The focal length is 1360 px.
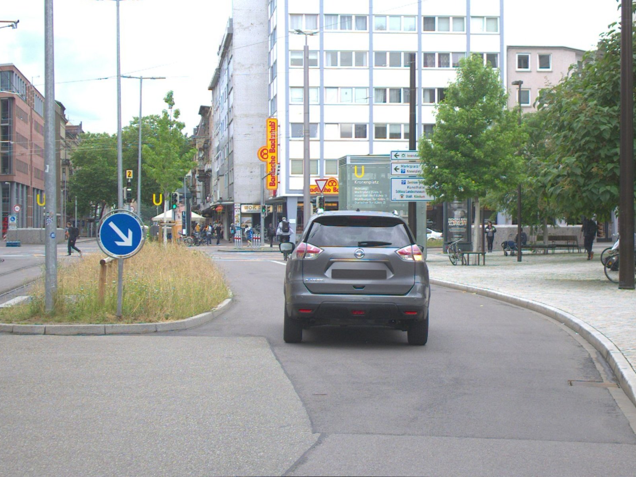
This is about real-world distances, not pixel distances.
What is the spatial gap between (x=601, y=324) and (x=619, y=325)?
27 centimetres

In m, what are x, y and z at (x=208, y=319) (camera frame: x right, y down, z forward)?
(-1.61, 1.19, 19.95)

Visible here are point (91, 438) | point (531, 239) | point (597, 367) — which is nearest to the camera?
point (91, 438)

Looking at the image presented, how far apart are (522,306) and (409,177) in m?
28.4

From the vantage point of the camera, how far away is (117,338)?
1756cm

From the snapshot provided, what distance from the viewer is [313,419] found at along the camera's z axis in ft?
34.0

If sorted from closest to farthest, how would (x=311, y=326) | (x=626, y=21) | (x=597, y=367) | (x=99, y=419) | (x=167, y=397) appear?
1. (x=99, y=419)
2. (x=167, y=397)
3. (x=597, y=367)
4. (x=311, y=326)
5. (x=626, y=21)

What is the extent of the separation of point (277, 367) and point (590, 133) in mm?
19313

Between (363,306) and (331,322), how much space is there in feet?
2.00

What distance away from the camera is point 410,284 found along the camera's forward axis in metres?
16.0

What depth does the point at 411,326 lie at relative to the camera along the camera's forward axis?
16.6 metres

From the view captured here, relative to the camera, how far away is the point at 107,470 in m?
8.15

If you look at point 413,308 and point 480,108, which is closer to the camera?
point 413,308

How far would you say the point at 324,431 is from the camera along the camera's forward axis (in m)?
9.81

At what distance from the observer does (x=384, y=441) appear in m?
9.41

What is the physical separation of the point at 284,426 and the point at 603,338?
9.07m

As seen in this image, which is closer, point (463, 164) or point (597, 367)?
point (597, 367)

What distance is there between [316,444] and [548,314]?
48.3 ft

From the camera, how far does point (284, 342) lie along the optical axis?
17412 mm

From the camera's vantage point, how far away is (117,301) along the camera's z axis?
1948cm

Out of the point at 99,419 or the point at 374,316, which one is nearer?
the point at 99,419

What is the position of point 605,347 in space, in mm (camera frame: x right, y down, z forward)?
(3726, 1404, 17689)

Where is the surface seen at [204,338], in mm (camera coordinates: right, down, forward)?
(-1517, 1313, 18110)
